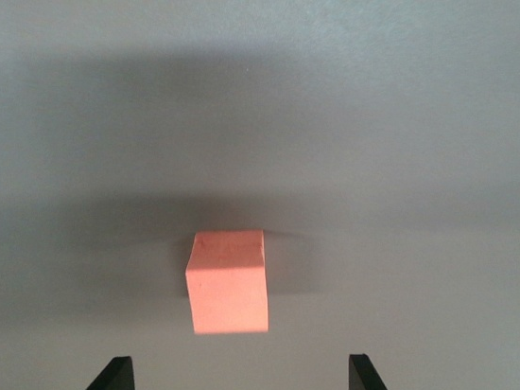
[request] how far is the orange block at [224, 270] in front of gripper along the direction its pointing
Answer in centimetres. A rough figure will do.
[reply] 12 cm.
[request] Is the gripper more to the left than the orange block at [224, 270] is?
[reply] No.
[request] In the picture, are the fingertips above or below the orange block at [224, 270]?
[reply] Below.
